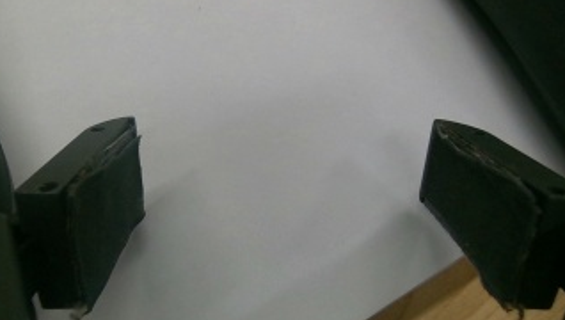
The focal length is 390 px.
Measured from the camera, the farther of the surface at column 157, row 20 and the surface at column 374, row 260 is the surface at column 157, row 20.
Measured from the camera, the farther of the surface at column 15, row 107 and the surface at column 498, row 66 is the surface at column 498, row 66.
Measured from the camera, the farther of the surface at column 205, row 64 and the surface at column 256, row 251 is the surface at column 205, row 64.
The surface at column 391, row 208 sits 0.113 m from the camera.
